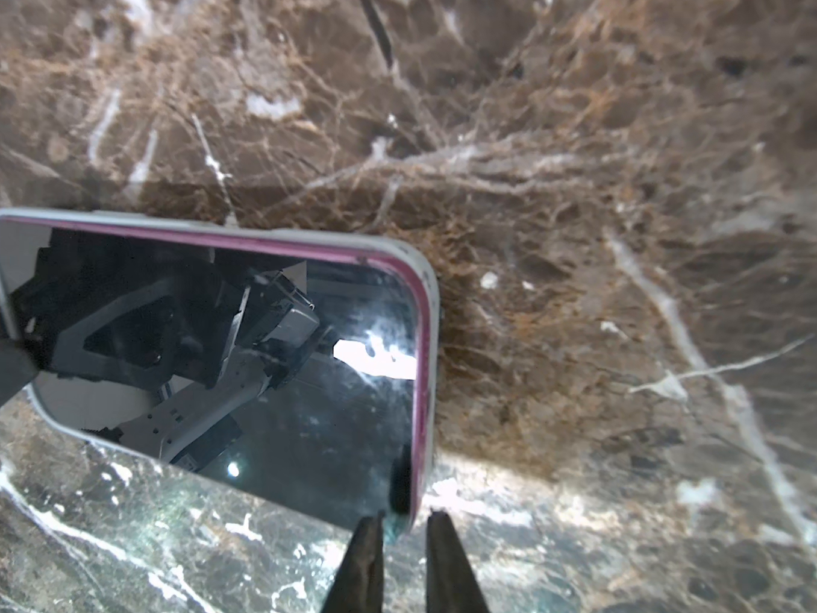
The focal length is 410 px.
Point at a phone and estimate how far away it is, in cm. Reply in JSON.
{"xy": [234, 352], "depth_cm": 10.8}
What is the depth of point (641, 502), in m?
0.100
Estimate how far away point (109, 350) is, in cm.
12.5
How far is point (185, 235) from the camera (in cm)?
10.4
